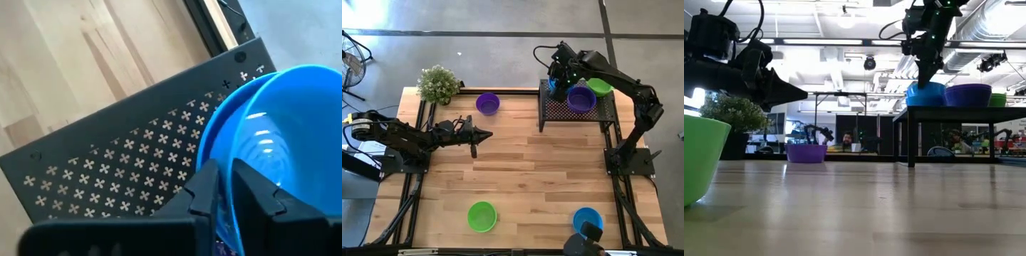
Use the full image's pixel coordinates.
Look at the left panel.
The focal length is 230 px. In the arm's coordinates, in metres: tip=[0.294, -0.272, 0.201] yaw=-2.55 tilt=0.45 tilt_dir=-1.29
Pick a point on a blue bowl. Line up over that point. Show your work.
Blue bowl: at (306, 150)
Where the gripper would land: (189, 151)
Gap right in the picture: about 0.070 m
Gap up in the picture: about 0.007 m
Picture right, in the arm's axes = (cos(yaw), sin(yaw)) = (cos(-2.55), sin(-2.55)) = (-0.830, -0.558)
Picture up, in the arm's axes = (-sin(yaw), cos(yaw)) = (0.558, -0.830)
Move = gap right * picture right + gap up * picture up = 0.070 * (-0.830, -0.558) + 0.007 * (0.558, -0.830) = (-0.054, -0.045) m
New position = tip + move = (0.294, -0.272) + (-0.054, -0.045) = (0.240, -0.317) m
Distance to move = sqrt((-0.054)^2 + (-0.045)^2) = 0.070 m
Lined up before moving (within 0.02 m)? 0.070 >= 0.02, so no
